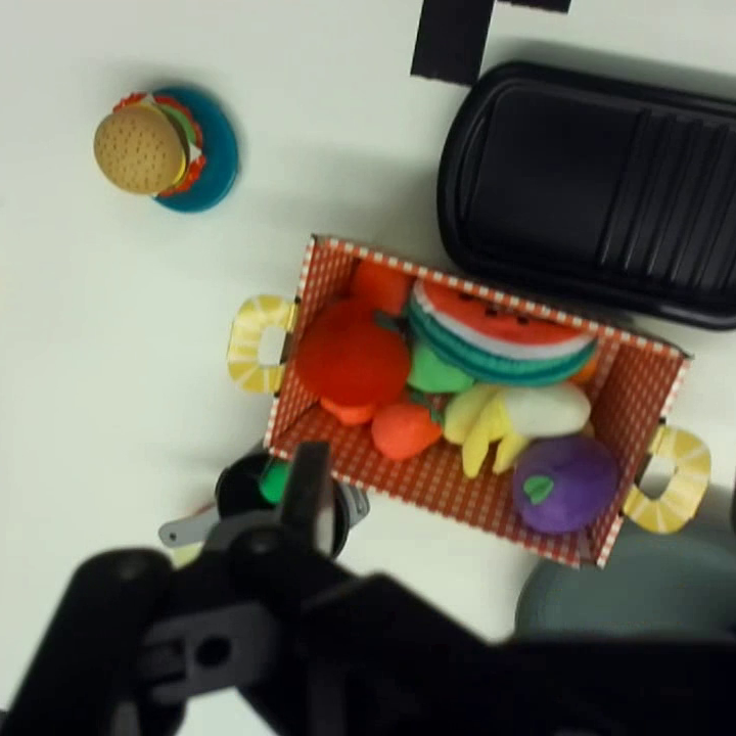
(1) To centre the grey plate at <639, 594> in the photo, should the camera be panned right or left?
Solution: Right.
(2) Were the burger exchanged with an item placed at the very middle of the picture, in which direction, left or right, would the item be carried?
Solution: Left.
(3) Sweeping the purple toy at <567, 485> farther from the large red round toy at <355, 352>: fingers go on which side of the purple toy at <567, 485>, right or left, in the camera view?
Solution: Left.
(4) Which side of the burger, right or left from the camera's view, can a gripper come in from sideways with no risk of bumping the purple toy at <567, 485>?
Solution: Left.
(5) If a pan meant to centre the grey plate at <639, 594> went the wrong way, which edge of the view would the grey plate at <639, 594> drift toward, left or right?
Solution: Right.
